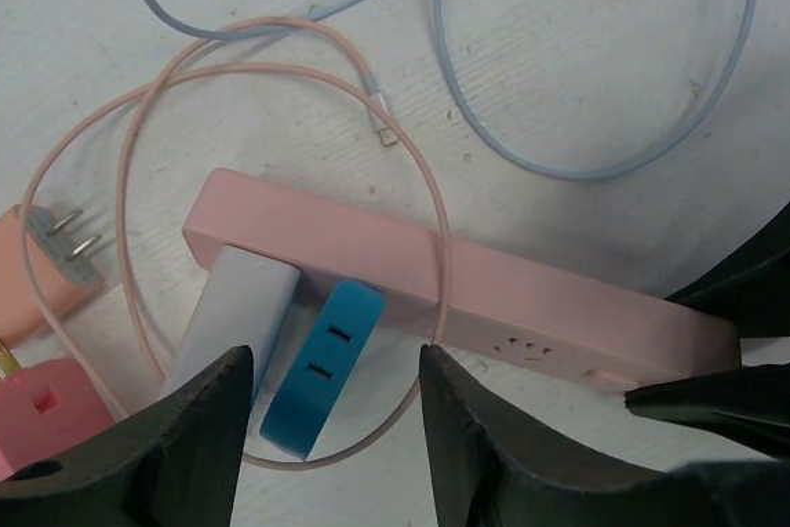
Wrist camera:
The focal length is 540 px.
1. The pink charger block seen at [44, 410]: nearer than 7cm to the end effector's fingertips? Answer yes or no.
no
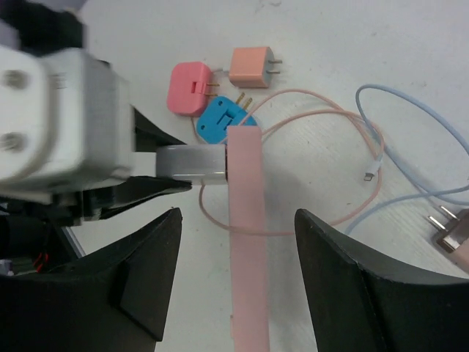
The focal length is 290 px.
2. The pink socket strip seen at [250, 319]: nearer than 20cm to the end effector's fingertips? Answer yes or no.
yes
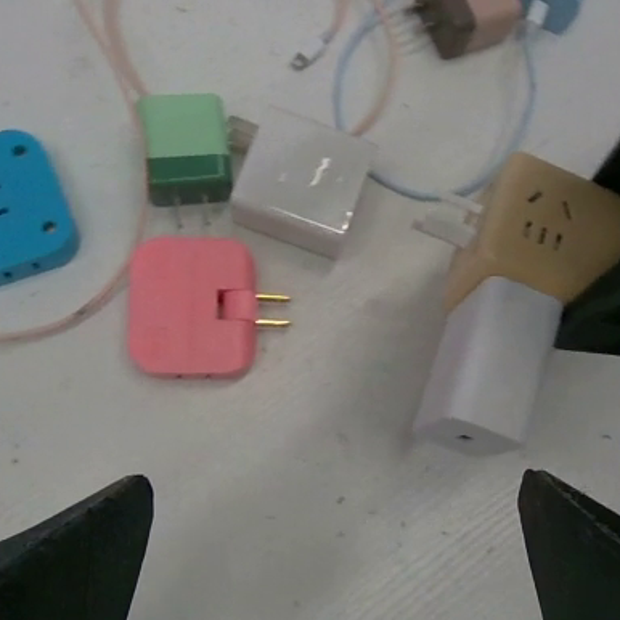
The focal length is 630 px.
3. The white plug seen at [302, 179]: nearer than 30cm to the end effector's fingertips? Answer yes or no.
yes
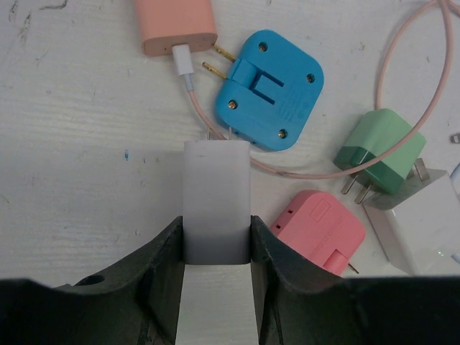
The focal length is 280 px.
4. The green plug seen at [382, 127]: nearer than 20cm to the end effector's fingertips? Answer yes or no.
yes
